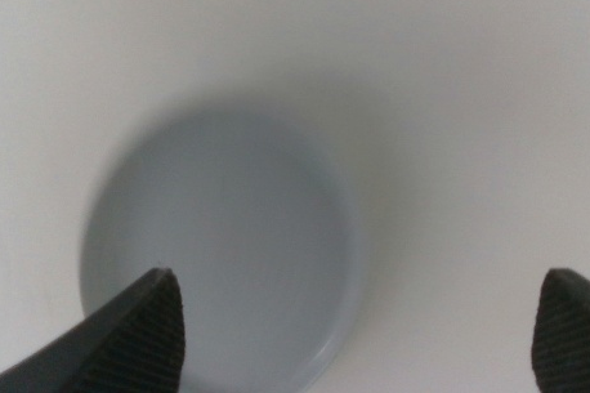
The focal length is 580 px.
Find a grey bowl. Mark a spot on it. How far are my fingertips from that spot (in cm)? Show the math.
Where the fingertips would meet: at (359, 315), depth ~ 11.9 cm
Grey bowl: at (226, 205), depth ~ 40.0 cm
Ahead = object depth - fingertip depth = 40.0 - 11.9 = 28.1 cm
Right of the fingertips ~ -7.6 cm
Down from the fingertips ~ 0.0 cm
Total distance = sqrt(ahead**2 + right**2 + down**2) = sqrt(28.1**2 + (-7.6)**2 + 0.0**2) = 29.1 cm
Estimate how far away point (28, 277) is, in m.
0.436
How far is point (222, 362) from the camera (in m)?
0.381
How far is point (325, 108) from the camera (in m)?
0.405
